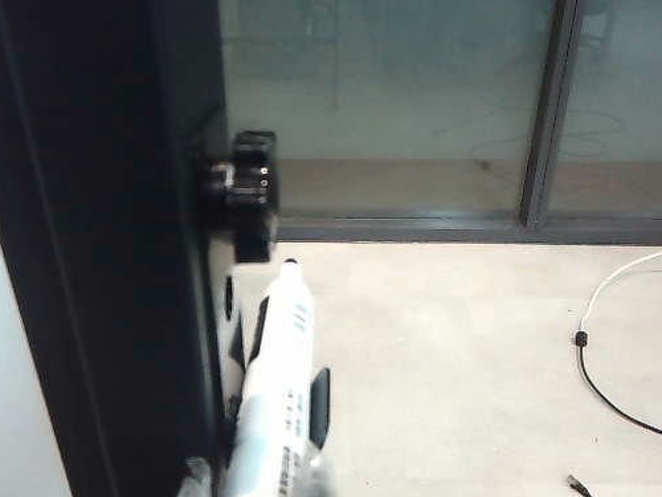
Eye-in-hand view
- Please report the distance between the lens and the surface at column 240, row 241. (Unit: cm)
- I'd say 9.7 cm.
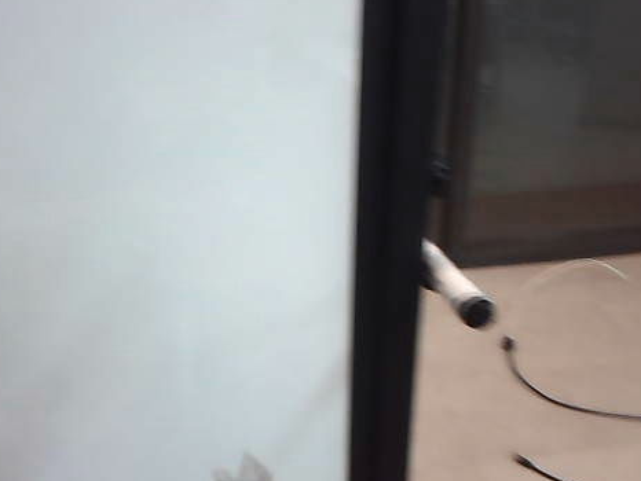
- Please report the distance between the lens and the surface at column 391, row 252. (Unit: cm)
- I'd say 31.5 cm.
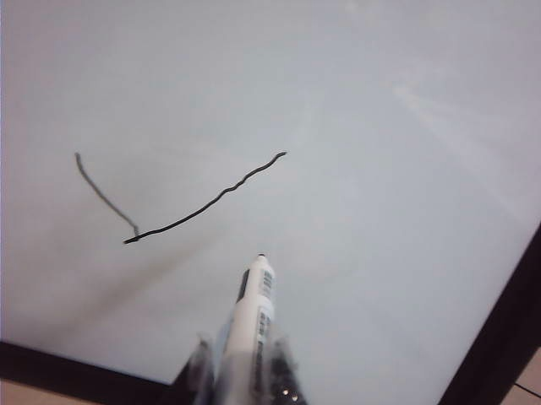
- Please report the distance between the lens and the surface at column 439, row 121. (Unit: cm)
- I'd say 23.6 cm.
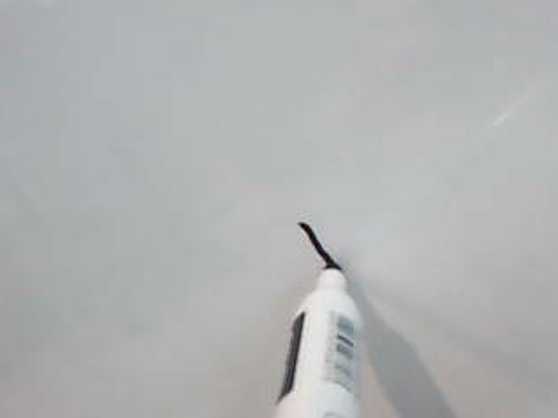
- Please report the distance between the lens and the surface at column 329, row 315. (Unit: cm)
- I'd say 15.8 cm.
